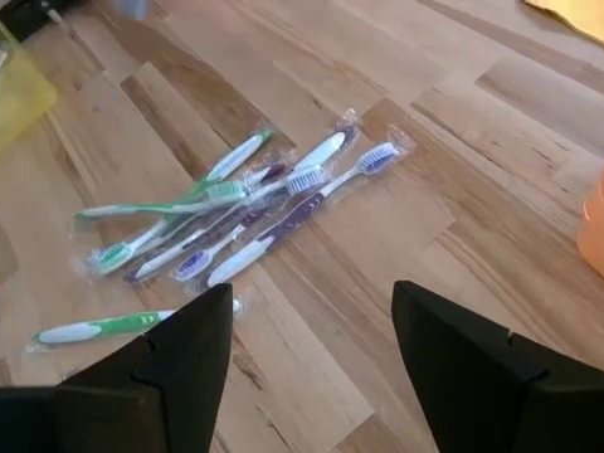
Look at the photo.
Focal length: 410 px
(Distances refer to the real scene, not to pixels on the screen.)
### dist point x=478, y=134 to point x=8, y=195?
It comes to 45.9 cm.

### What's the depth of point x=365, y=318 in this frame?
About 27.3 cm from the camera.

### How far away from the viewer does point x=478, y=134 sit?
Its depth is about 30.9 cm.

